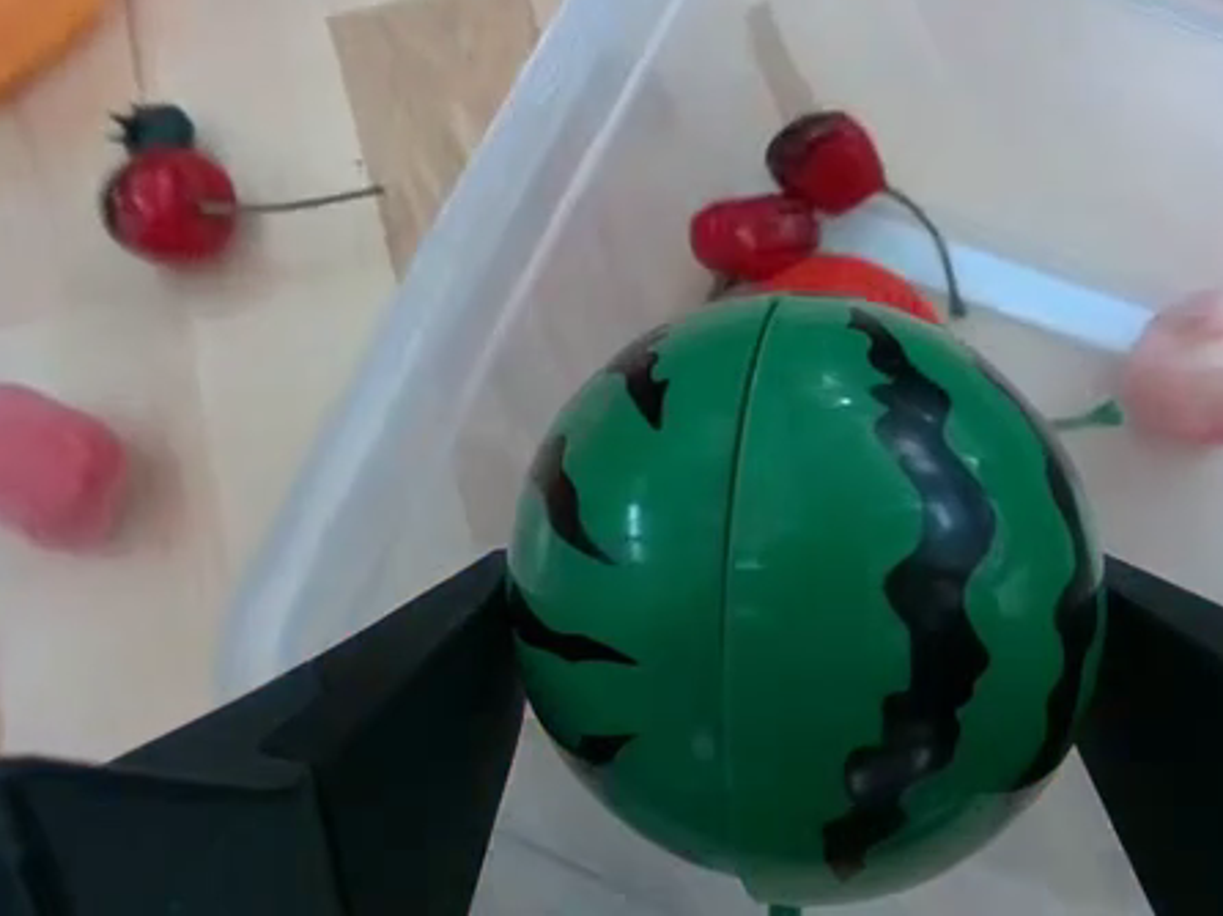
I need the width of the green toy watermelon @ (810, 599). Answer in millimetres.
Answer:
54
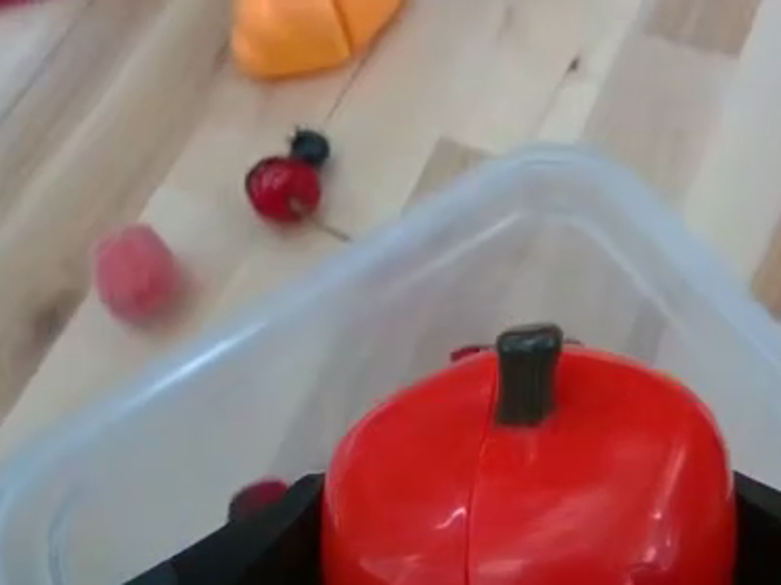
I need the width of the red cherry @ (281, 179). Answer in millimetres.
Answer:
24
